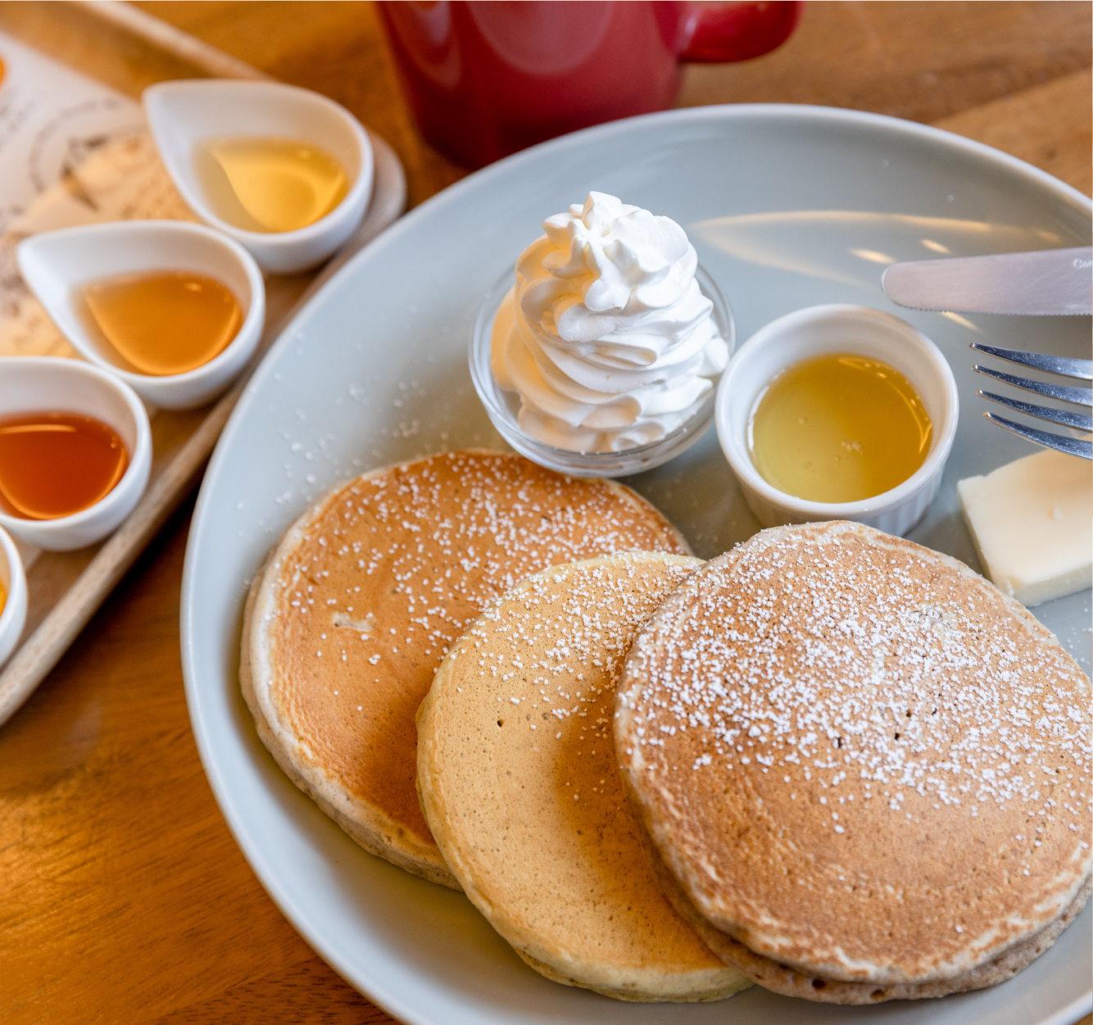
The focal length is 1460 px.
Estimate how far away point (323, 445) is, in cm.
40.9
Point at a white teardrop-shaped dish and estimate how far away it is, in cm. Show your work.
Position in the image: (139, 256)
Endpoints: (19, 247), (259, 337)
Span in pixels = sqrt((259 - 19)^2 + (337 - 247)^2) = 256 px
Real span ≈ 7.5 cm
Depth = focal length * real span / span in pixels = 1460 * 7.5 / 256 = 42.8 cm
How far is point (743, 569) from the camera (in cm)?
34.5
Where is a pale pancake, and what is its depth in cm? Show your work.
Position in the image: (559, 783)
Endpoints: (523, 583), (598, 990)
Span in pixels = sqrt((598 - 523)^2 + (990 - 583)^2) = 414 px
Real span ≈ 9.6 cm
Depth = focal length * real span / span in pixels = 1460 * 9.6 / 414 = 33.9 cm
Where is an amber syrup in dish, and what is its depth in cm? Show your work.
Position in the image: (840, 429)
Endpoints: (748, 438), (929, 421)
Span in pixels = sqrt((929 - 748)^2 + (438 - 421)^2) = 182 px
Real span ≈ 4.8 cm
Depth = focal length * real span / span in pixels = 1460 * 4.8 / 182 = 38.5 cm
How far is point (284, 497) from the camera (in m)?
0.40
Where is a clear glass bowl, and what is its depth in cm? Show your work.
Position in the image: (565, 455)
Endpoints: (475, 390), (712, 410)
Span in pixels = sqrt((712 - 475)^2 + (410 - 390)^2) = 238 px
Real span ≈ 6.3 cm
Depth = focal length * real span / span in pixels = 1460 * 6.3 / 238 = 38.6 cm
